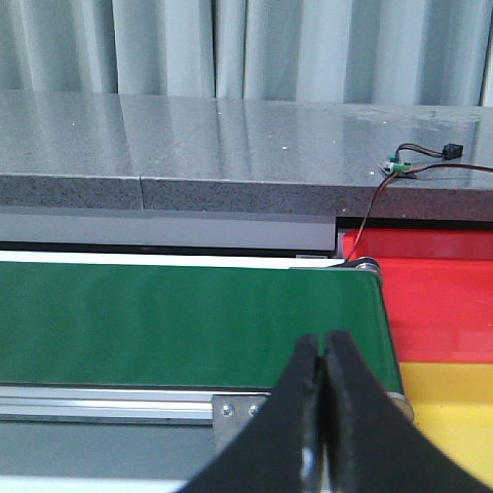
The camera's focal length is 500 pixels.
1. If I poke the red tray at column 472, row 297 on its right side, will it slide toward the centre of the photo?
Yes
2. If an object at the centre and the red tray at column 472, row 297 were listed from right to left, would the red tray at column 472, row 297 be listed before or after the centre object?
Before
